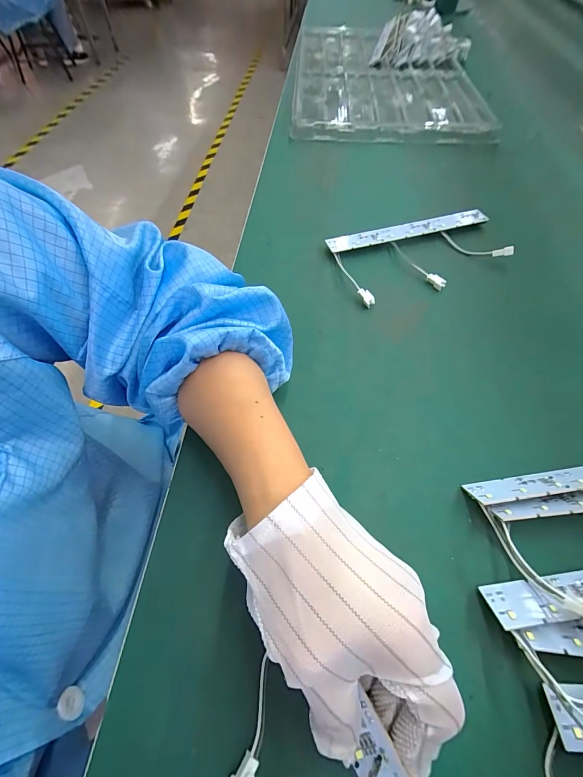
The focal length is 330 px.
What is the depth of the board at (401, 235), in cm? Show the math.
Opposite edges: (360, 299), (481, 211)
Actual size ≈ 16.5 cm
Apparent size = √((481 - 360)² + (299 - 211)²) = 150 px
Distance from the camera = focal length · actual size / apparent size = 330 · 16.5 / 150 = 36.3 cm
